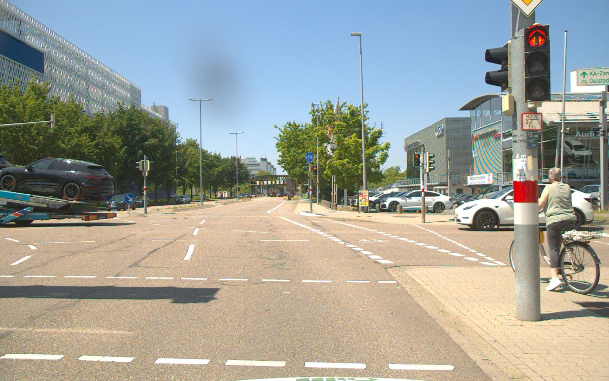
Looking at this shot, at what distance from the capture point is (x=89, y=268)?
9.51 m

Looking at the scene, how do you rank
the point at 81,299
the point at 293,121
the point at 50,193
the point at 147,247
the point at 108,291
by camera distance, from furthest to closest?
the point at 293,121, the point at 50,193, the point at 147,247, the point at 108,291, the point at 81,299

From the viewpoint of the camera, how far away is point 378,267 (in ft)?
32.4

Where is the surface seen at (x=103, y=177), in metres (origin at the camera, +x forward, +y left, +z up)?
(21.13, 8.48, 0.41)

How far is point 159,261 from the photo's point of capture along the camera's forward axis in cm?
1052

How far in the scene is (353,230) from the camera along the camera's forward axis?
59.9 feet

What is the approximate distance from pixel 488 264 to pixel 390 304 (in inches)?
165

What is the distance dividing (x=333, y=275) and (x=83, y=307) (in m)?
4.06

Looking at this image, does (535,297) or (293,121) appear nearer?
(535,297)

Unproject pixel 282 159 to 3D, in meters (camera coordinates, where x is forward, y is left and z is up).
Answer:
(78.55, 4.21, 4.11)

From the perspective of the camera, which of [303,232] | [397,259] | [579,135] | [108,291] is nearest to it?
[108,291]

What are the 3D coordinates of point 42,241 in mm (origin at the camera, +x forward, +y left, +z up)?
(14896, 7773, -1494)

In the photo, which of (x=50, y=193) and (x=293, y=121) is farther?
(x=293, y=121)

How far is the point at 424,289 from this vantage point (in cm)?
777

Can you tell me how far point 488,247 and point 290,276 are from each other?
654 centimetres

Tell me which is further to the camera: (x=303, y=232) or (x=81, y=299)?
(x=303, y=232)

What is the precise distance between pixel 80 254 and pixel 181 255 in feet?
7.75

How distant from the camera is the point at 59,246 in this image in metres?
13.6

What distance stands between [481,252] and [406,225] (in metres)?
8.38

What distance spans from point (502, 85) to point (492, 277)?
3561 mm

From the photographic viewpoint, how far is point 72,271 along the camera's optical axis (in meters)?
9.09

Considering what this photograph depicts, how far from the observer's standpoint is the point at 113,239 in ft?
49.8

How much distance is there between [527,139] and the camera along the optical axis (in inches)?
1919
